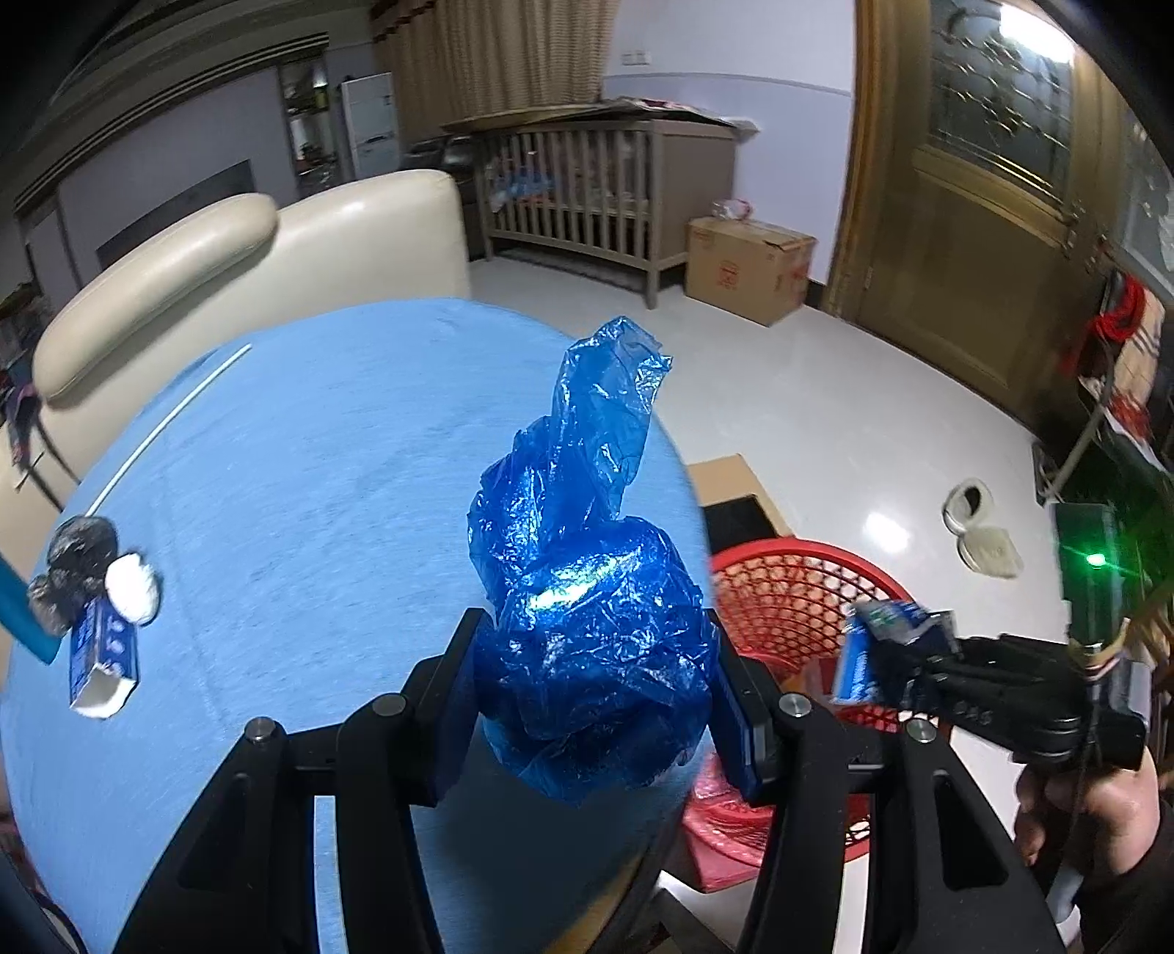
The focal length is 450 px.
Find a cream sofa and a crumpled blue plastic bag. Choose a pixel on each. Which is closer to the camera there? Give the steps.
Cream sofa: at (243, 250), depth ≈ 49.0 cm
Crumpled blue plastic bag: at (588, 588), depth ≈ 9.6 cm
Compare the depths: 9.6 < 49.0
Closer to the camera: crumpled blue plastic bag
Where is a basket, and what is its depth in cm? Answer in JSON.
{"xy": [793, 580], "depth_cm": 32.2}
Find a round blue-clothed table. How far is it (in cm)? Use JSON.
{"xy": [331, 456], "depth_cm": 34.2}
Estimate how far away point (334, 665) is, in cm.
22.0
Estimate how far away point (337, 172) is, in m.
2.95
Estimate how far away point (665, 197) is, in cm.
147.3
